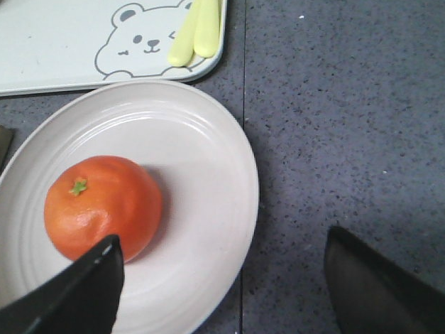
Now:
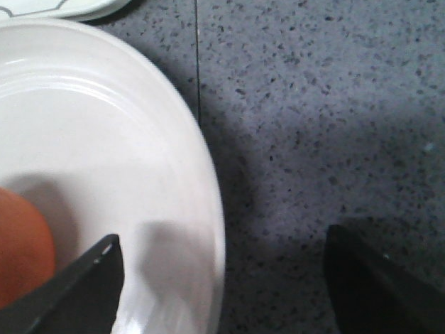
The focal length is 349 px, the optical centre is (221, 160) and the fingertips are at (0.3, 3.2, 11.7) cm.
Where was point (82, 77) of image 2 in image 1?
[178, 113]
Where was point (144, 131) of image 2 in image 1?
[212, 144]
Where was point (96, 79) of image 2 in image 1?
[186, 114]
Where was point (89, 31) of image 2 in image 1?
[190, 88]
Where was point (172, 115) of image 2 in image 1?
[232, 133]
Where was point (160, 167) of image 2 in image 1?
[221, 164]
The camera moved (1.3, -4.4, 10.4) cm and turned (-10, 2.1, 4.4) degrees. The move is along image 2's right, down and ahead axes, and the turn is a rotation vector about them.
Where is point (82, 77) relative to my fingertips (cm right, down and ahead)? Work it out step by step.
In image 1: (178, 113)
Lens distortion: small
Without the rotation = (178, 113) rotated by (10, -2.1, -4.4) degrees = (157, 53)
Parallax in x = 157 - 82 = 75 px
Pixels from centre = 157 - 221 = -64 px
Depth = (focal length · move right - pixels from centre · move ahead) / parallax = (349 · 1.3 - (-64) · 10.4) / 75 = (453.7 - (-665.6)) / 75 = 1119.3 / 75 = 14.9 cm
Right of the camera = (x - centre x) · depth / focal length = (82 - 221) · 14.9 / 349 = -5.9 cm
Down from the camera = (y - centre y) · depth / focal length = (77 - 160) · 14.9 / 349 = -3.5 cm
From the fingertips = (right, down, depth) - fingertips = (-5.9, -3.5, 14.9) - (0.3, 3.2, 11.7) = (-6.2, -6.7, 3.2) cm
Would closing now pinch that exact spot? no
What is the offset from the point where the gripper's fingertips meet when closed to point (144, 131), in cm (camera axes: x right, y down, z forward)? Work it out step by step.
In image 1: (212, 144)
Lens distortion: small
Without the rotation = (212, 144) rotated by (10, -2.1, -4.4) degrees = (195, 83)
Parallax in x = 195 - 144 = 51 px
Pixels from centre = 195 - 221 = -26 px
Depth = (focal length · move right - pixels from centre · move ahead) / parallax = (349 · 1.3 - (-26) · 10.4) / 51 = (453.7 - (-270.4)) / 51 = 724.1 / 51 = 14.2 cm
Right of the camera = (x - centre x) · depth / focal length = (144 - 221) · 14.2 / 349 = -3.1 cm
Down from the camera = (y - centre y) · depth / focal length = (131 - 160) · 14.2 / 349 = -1.2 cm
From the fingertips = (right, down, depth) - fingertips = (-3.1, -1.2, 14.2) - (0.3, 3.2, 11.7) = (-3.4, -4.4, 2.5) cm
Would closing now pinch that exact spot? no
